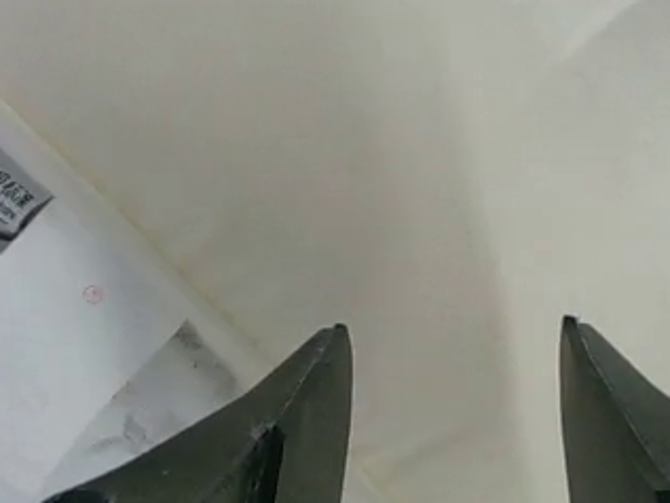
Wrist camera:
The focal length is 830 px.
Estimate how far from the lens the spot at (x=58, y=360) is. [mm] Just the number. 257
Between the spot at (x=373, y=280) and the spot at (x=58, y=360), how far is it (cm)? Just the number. 11.0
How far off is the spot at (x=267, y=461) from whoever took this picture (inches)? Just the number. 3.6
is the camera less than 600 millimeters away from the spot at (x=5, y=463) yes
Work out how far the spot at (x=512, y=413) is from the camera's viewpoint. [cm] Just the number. 20.0
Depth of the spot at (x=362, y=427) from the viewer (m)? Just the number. 0.194
